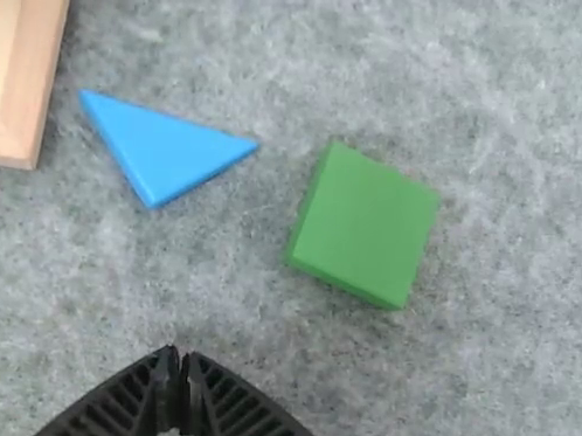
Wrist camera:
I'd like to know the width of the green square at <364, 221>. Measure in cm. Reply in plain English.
The span of the green square at <364, 221> from edge to edge is 3.6 centimetres.
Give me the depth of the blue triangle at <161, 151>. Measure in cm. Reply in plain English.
Relative to the camera, the blue triangle at <161, 151> sits at a depth of 13.6 centimetres.
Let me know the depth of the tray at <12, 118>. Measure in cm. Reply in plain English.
From the viewpoint of this photo, the tray at <12, 118> is 12.9 centimetres away.
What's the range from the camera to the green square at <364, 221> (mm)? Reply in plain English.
Along the camera's viewing axis, the green square at <364, 221> is 143 millimetres out.
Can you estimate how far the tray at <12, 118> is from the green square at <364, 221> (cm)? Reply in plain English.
Straight-line distance, the green square at <364, 221> to the tray at <12, 118>: 9.4 centimetres.
